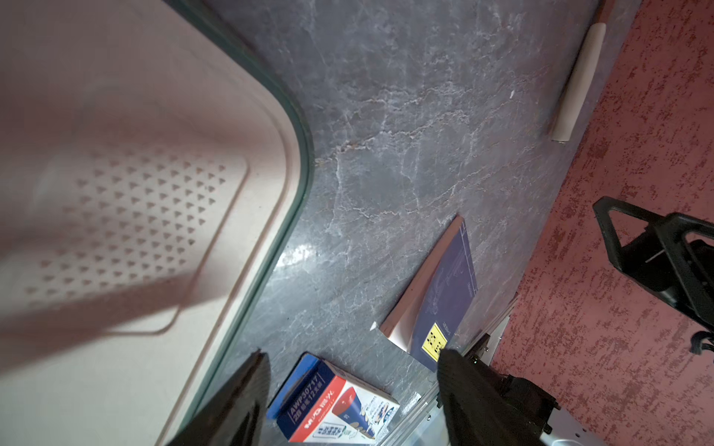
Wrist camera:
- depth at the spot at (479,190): 27 centimeters
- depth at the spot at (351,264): 16 centimeters
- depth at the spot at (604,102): 54 centimeters
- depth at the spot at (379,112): 13 centimeters
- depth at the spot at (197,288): 10 centimeters
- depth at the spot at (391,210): 17 centimeters
